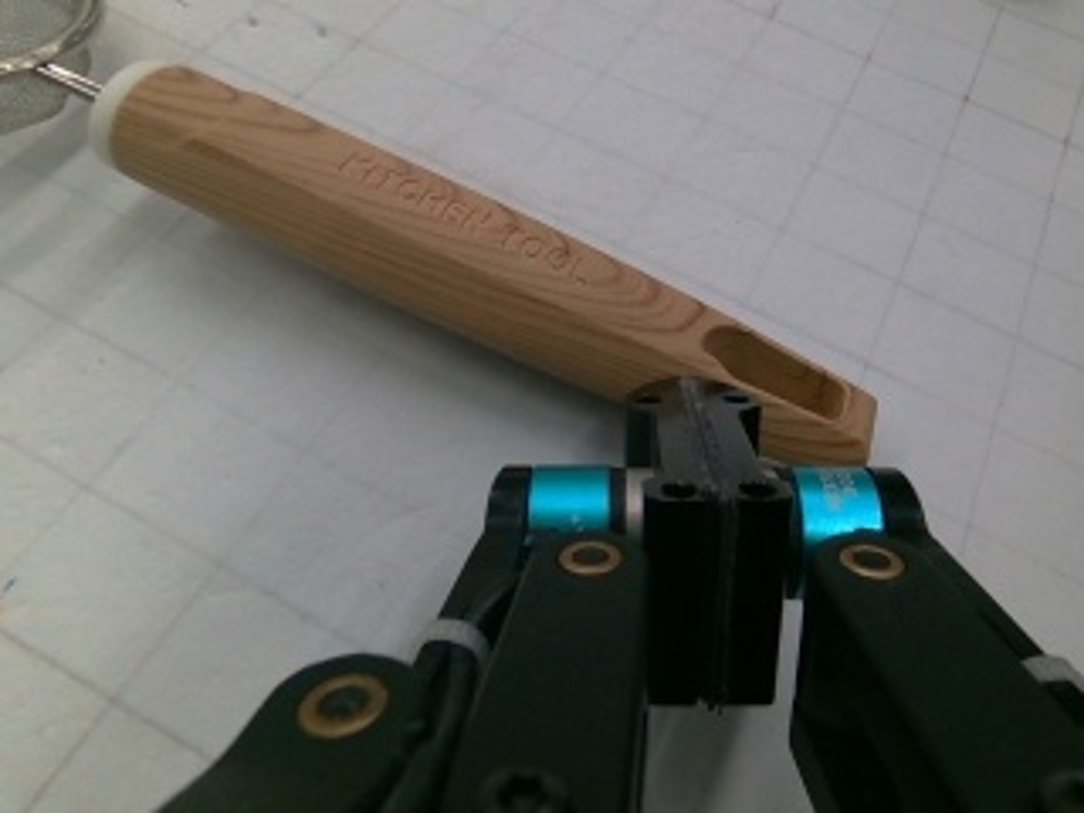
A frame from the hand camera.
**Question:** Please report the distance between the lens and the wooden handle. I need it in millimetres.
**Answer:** Depth: 105 millimeters.

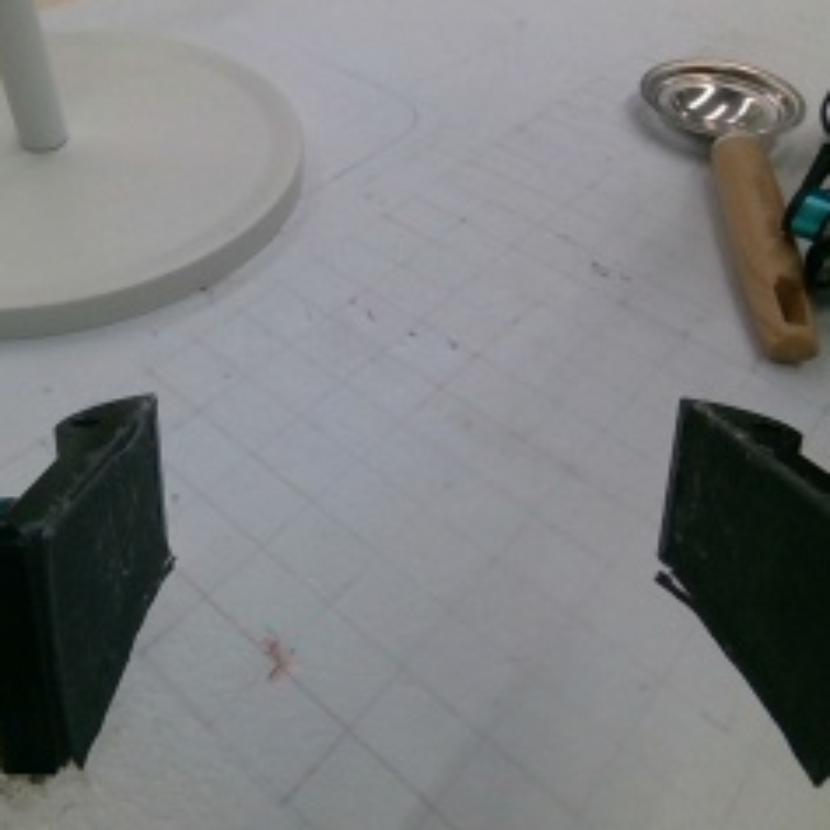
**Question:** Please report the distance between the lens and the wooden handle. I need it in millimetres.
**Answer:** Depth: 267 millimeters.

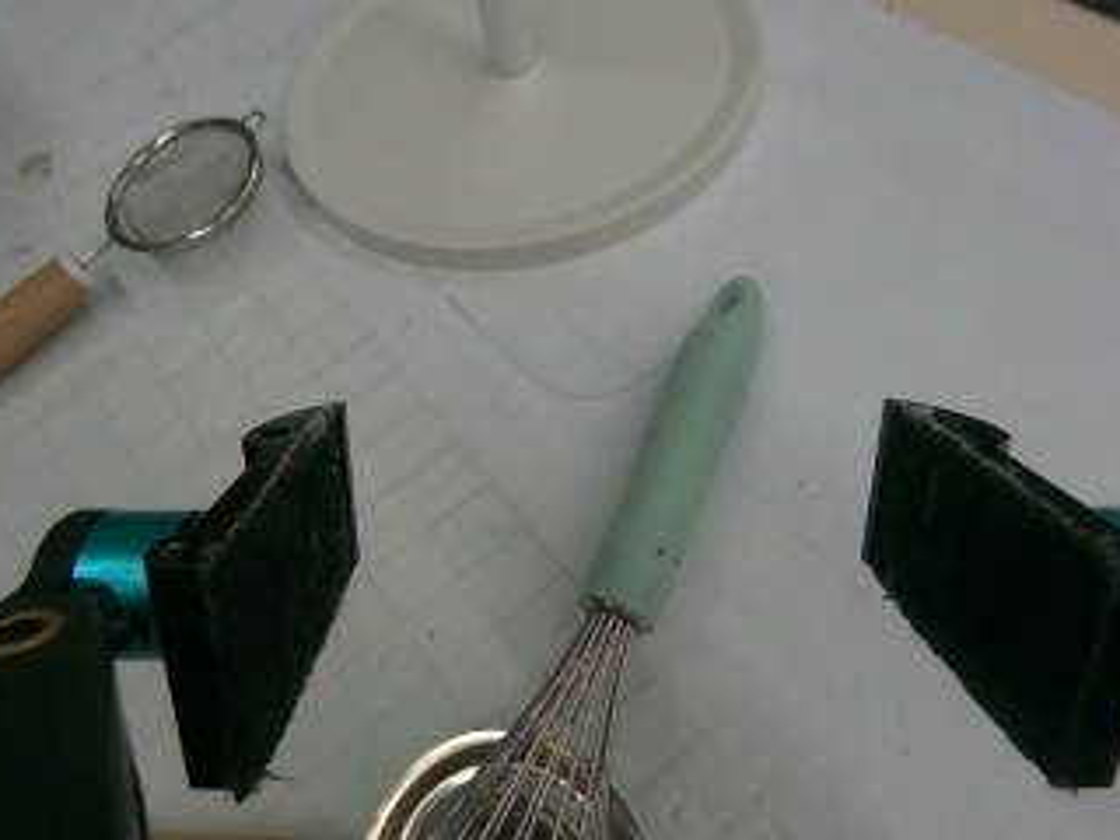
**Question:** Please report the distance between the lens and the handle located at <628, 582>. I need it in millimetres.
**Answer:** Depth: 189 millimeters.

